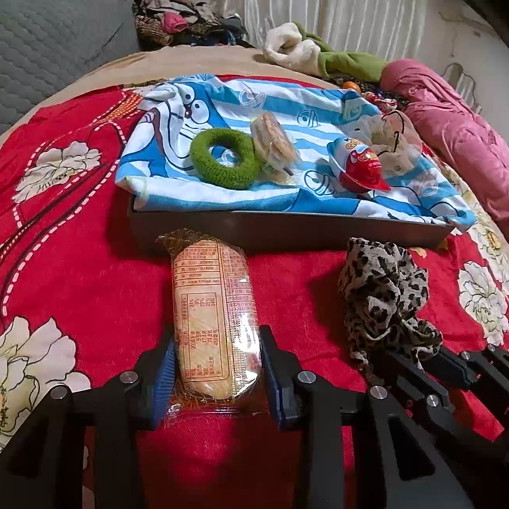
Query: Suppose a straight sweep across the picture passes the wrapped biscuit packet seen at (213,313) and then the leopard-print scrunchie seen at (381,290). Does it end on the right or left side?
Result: right
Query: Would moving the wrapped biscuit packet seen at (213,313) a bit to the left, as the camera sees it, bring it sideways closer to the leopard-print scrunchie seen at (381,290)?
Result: no
